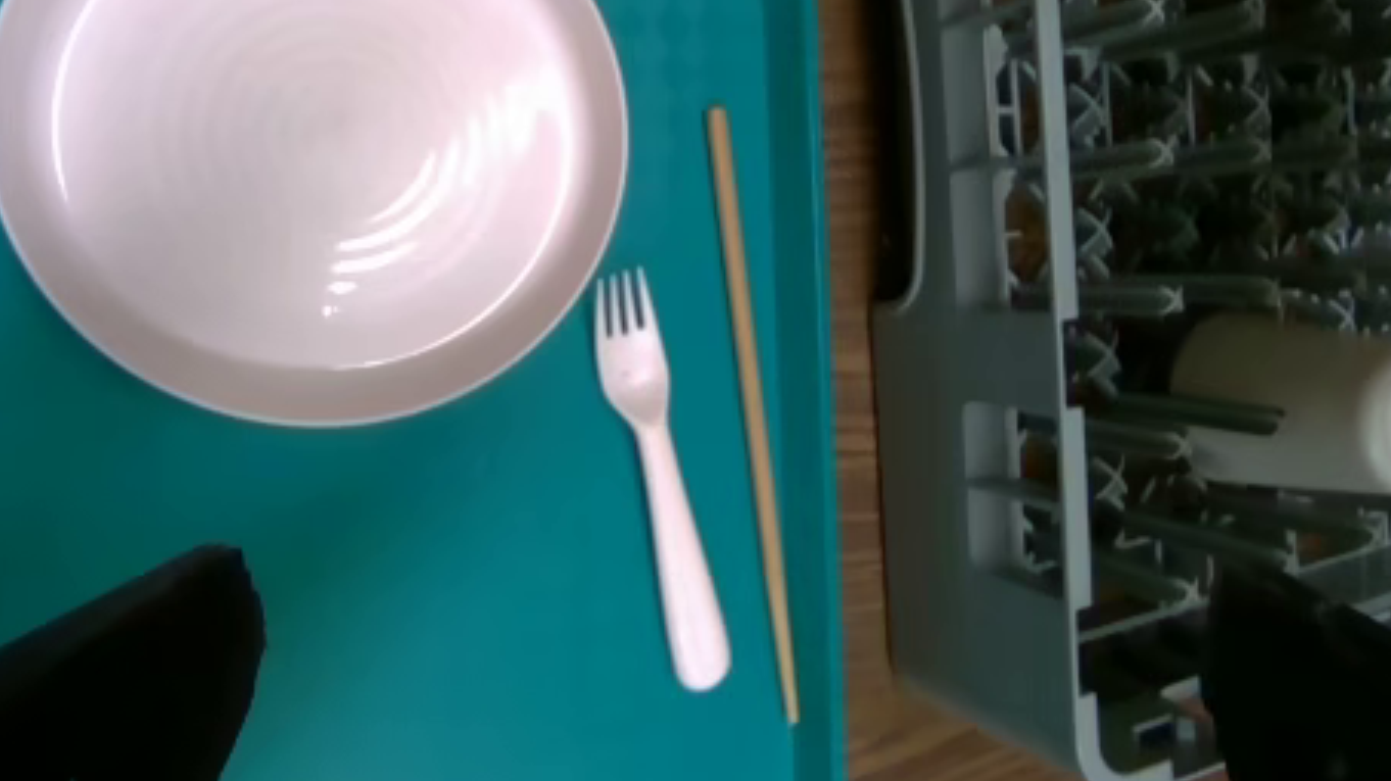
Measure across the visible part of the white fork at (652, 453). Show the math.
Actual size ~ 15.8 cm
Opposite edges: (613, 275), (704, 691)
Apparent size = sqrt((704 - 613)**2 + (691 - 275)**2) = 426 px
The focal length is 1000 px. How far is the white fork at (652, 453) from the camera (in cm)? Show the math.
Depth = focal length * actual size / apparent size = 1000 * 15.8 / 426 = 37.1 cm
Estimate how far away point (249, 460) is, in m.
0.31
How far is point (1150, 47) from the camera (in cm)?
43.7
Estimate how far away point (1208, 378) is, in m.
0.42
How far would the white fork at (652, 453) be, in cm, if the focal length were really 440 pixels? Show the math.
Depth = focal length * actual size / apparent size = 440 * 15.8 / 426 = 16.3 cm
